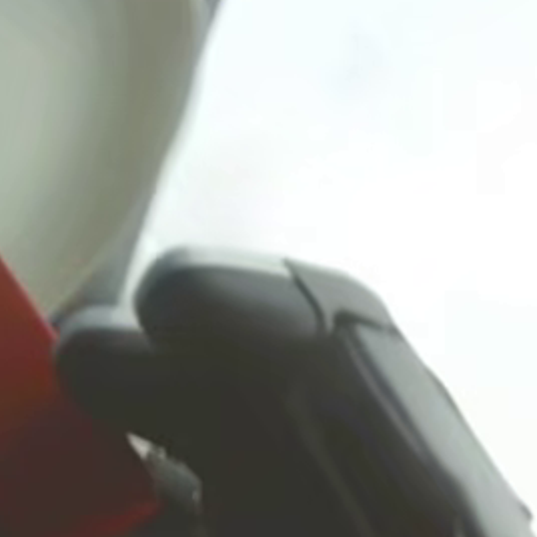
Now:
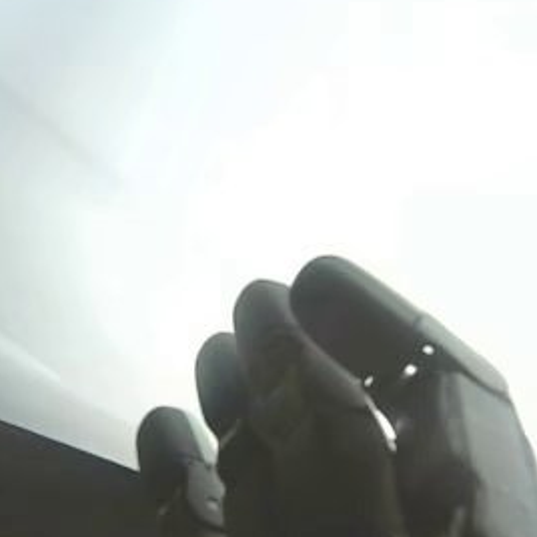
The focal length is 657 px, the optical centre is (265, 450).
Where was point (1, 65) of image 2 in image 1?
[342, 35]
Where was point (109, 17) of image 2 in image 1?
out of view
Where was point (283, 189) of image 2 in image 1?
out of view
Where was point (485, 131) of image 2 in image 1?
out of view
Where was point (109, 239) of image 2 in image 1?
[418, 280]
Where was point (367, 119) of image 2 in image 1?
out of view
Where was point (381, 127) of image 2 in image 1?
out of view
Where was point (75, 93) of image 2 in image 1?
[436, 82]
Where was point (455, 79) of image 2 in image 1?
out of view
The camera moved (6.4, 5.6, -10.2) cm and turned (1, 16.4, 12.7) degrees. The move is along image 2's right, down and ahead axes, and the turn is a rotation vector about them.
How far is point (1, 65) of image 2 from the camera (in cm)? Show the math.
Same point in image 1: (342, 35)
Lens distortion: small
With the camera's turn undone = (342, 35) rotated by (-1, -16.4, -12.7) degrees = (60, 54)
Disparity in x = 60 − 1 = 59 px
Pixels from centre = 60 − 265 = -205 px
Depth = (focal length × move right − pixels from centre × move ahead) / disparity = (657 × 6.4 − (-205) × (-10.2)) / 59 = (4204.8 − 2091) / 59 = 2113.8 / 59 = 35.8 cm
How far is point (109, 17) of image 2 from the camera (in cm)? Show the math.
Same point in image 1: out of view, so can't triangulate
Depth by eye ≈ 32.6 cm
